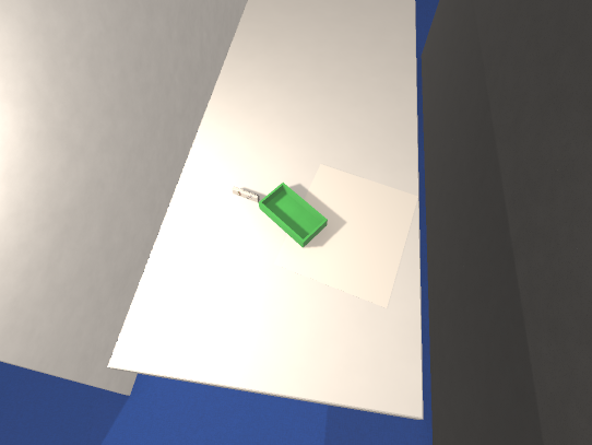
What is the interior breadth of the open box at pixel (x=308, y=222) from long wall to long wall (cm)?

approx. 6.0 cm

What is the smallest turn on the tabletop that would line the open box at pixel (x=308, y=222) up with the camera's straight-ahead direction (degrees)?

approx. 46 deg

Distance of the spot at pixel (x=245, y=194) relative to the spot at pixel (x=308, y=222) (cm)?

approx. 14.4 cm

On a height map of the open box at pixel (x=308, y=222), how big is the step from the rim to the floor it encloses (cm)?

approx. 2.1 cm

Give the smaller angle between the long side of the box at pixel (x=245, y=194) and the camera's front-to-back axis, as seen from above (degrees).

approx. 68 deg

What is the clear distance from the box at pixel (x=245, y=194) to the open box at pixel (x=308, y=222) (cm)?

approx. 1.2 cm

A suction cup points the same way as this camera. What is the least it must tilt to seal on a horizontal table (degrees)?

approx. 28 deg

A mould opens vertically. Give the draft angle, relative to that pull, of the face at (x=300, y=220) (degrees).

approx. 90 deg

